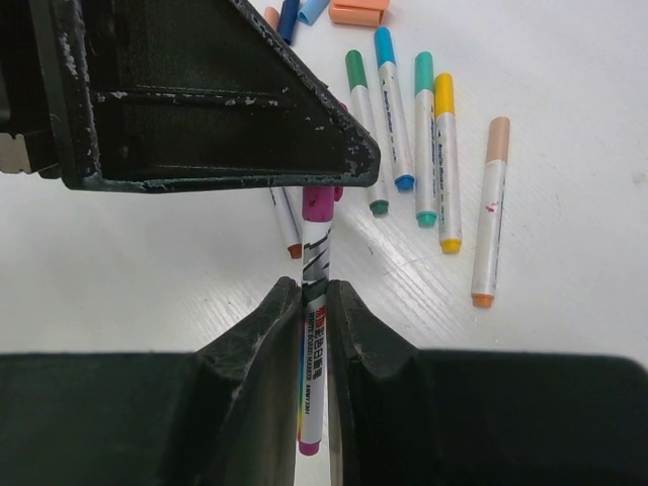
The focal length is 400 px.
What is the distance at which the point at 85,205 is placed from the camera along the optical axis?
0.31 meters

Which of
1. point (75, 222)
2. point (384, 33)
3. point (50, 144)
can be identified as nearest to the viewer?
point (50, 144)

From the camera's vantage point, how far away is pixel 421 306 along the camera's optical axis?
0.25 metres

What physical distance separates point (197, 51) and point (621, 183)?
0.26m

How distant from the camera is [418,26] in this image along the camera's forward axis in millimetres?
289

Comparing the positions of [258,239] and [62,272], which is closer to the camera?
[258,239]

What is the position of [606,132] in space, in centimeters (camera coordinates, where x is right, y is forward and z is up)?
(18.1, 24.9, 6.8)

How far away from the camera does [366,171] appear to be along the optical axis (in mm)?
123

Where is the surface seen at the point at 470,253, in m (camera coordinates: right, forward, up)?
(0.093, 0.249, -0.009)

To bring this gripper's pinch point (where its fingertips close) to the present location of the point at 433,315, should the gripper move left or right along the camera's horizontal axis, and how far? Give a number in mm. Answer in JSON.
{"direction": "right", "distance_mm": 72}

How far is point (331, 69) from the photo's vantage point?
294 mm

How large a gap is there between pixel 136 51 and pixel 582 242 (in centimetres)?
25.2

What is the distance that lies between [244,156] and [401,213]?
6.49 inches

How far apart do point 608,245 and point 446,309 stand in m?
0.10

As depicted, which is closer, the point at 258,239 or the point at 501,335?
the point at 501,335

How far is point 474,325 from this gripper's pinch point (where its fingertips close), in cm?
13.4

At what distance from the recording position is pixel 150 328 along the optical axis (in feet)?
0.90

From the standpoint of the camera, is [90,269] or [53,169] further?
[90,269]

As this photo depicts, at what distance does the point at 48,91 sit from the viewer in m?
0.09

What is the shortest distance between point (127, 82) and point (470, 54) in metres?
0.25

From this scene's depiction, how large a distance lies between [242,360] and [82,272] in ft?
0.90

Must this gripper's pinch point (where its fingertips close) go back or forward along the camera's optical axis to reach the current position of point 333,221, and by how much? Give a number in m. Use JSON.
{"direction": "forward", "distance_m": 0.119}

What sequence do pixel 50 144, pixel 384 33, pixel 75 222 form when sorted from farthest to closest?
pixel 75 222, pixel 384 33, pixel 50 144

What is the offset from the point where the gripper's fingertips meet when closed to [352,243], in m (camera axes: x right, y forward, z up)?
(0.023, 0.114, 0.016)

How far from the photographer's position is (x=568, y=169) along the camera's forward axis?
249 mm

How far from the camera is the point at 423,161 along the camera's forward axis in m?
0.26

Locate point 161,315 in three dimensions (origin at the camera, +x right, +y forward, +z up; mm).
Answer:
(-112, 276, -53)
